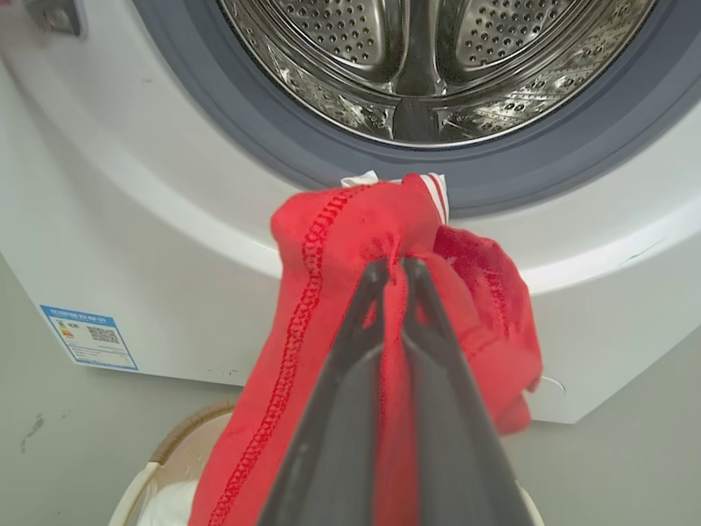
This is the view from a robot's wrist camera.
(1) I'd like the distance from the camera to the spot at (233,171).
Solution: about 0.319m
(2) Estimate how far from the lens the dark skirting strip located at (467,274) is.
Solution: not in view
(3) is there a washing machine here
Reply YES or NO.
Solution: YES
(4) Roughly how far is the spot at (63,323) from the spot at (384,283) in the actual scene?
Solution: about 0.471m
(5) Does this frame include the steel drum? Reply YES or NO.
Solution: YES
